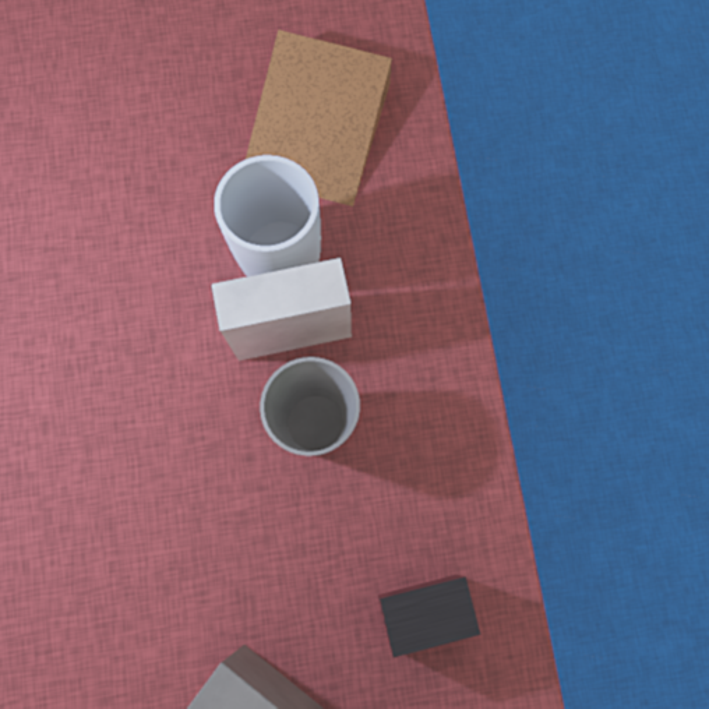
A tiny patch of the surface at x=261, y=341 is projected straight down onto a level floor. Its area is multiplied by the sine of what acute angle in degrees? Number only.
0
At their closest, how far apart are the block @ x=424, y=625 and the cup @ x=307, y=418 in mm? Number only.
135
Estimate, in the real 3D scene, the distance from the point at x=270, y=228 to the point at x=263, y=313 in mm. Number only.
166
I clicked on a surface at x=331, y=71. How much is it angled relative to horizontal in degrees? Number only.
18
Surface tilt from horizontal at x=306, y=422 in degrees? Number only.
0
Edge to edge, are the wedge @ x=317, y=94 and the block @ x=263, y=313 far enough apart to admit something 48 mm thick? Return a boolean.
True
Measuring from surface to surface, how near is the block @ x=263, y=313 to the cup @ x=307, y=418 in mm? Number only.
37
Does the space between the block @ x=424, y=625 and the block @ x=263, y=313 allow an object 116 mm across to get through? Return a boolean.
True
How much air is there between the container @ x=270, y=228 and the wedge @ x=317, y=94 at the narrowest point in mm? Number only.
37
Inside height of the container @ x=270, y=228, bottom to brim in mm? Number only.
132
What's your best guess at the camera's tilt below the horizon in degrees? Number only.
76
